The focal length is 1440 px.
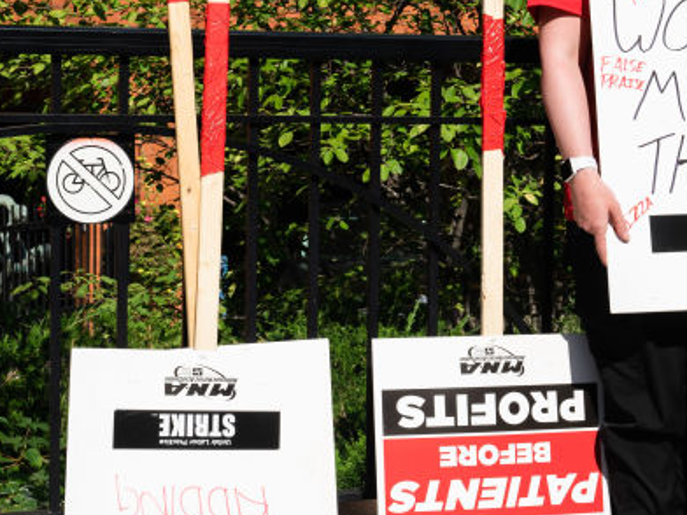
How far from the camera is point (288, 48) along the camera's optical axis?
358cm

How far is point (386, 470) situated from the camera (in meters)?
3.44

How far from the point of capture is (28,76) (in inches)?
288

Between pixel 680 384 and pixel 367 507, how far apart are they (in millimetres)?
948

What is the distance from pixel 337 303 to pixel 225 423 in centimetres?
520

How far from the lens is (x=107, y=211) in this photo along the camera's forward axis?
11.2 ft

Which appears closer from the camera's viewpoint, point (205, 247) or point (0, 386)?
point (205, 247)

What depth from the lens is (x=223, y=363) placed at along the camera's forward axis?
3287 mm

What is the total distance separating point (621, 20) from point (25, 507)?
225 cm

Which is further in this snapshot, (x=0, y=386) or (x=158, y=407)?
(x=0, y=386)

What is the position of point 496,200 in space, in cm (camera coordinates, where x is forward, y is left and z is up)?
(343, -37, 14)

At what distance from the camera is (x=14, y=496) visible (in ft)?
14.1

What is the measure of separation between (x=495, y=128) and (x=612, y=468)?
874 mm

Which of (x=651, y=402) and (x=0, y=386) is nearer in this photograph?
(x=651, y=402)

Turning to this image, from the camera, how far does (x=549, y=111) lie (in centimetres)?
330

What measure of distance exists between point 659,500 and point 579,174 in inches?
32.6

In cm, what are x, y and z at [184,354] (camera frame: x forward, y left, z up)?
(329, 36, -22)

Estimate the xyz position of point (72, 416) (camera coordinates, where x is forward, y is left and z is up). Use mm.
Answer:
(3270, 609, -355)

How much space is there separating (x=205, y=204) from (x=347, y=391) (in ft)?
12.6

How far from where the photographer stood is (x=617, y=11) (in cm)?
318

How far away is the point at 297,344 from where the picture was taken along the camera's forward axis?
333cm
